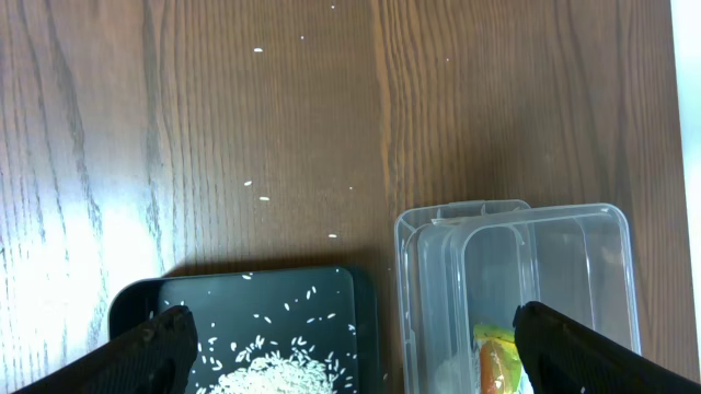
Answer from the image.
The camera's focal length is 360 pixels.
Give the depth of the spot at pixel column 478, row 259 relative to the camera. (in metres) A rough figure will do. -> around 0.34 m
Checking: how far is the spot at pixel column 514, row 103 from my camera right now (metres)? A rough figure will do. -> around 0.35 m
Depth estimate for the spot at pixel column 620, row 194, please. (in metres) A rough figure will do. -> around 0.38 m
Quick check: how far is the spot at pixel column 66, row 55 from the spot at pixel column 514, row 103 (metres)? A rough figure will do. -> around 0.39 m
What's the z-distance of the spot at pixel column 391, row 243 from the camera (metres)? A rough figure will do. -> around 0.32 m
The spot at pixel column 343, row 169 is how far from the camera (metres)? A rough figure will do. -> around 0.32 m
How far away from the viewer does the spot at pixel column 276, row 356 sit (metres)? A rough figure will do. -> around 0.30 m
Tell me the distance between the spot at pixel column 620, row 194 and the spot at pixel column 343, row 169. (in metres) A rough figure will do. -> around 0.30 m
